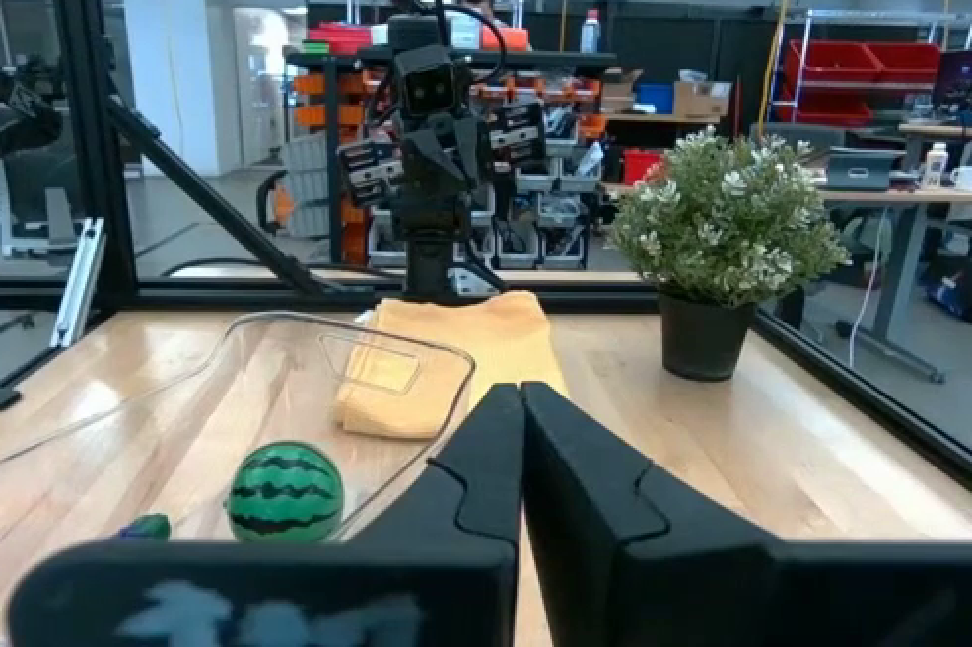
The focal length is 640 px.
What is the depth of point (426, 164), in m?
0.538
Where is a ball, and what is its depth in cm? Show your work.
Pixel: (282, 503)
Edge pixels: (231, 492), (342, 492)
Apparent size = 342 − 231 = 111 px
Real size ≈ 5.6 cm
Distance from the camera = focal length × real size / apparent size = 640 × 5.6 / 111 = 32.3 cm
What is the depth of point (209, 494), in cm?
40.3
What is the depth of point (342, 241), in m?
2.564
